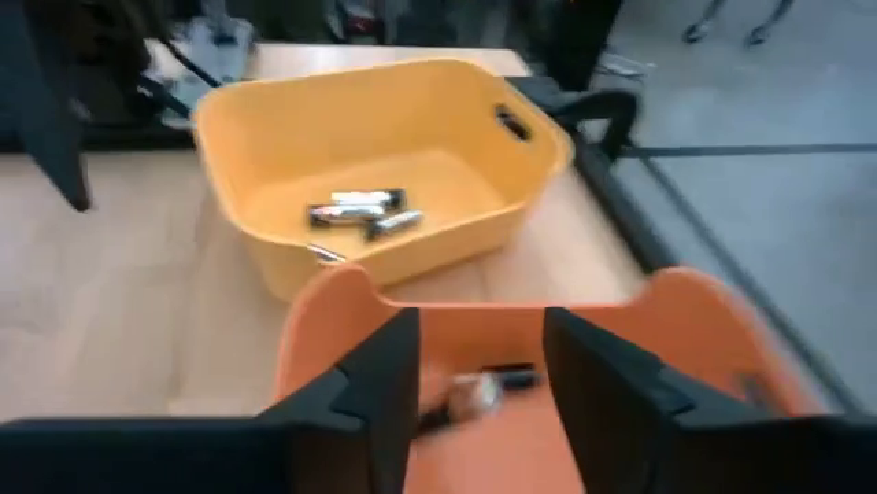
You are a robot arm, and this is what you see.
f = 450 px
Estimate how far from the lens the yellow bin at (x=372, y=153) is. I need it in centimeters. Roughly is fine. 35 cm
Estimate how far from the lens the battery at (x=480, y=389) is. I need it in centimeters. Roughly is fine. 22 cm
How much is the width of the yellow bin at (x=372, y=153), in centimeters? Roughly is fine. 19 cm
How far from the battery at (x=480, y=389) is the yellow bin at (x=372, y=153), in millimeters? 208 mm
